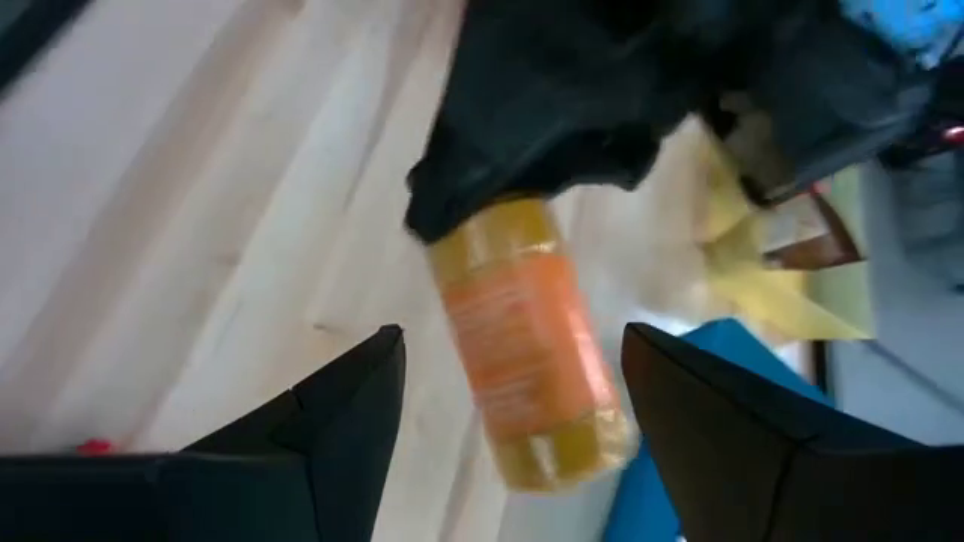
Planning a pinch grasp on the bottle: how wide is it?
1.7 inches
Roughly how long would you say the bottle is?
3.5 inches
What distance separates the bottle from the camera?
5.9 inches
